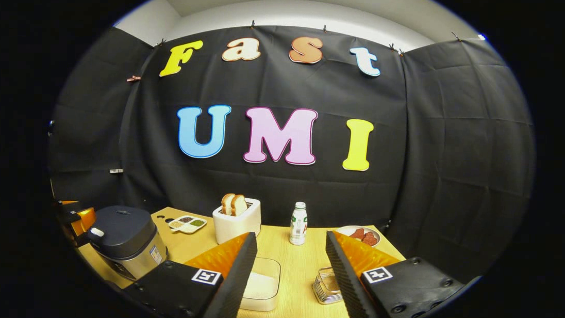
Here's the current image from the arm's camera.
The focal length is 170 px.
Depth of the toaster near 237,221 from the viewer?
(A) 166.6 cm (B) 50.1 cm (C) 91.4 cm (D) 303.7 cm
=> B
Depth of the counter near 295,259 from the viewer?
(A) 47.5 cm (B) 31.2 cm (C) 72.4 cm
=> A
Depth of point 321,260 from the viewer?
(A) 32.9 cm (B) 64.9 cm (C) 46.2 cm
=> C
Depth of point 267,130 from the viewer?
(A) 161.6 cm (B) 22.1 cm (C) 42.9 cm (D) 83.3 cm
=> D
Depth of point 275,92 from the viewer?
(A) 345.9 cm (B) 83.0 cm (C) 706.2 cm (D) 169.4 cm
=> B
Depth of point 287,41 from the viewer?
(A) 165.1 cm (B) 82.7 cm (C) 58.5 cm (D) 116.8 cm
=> B
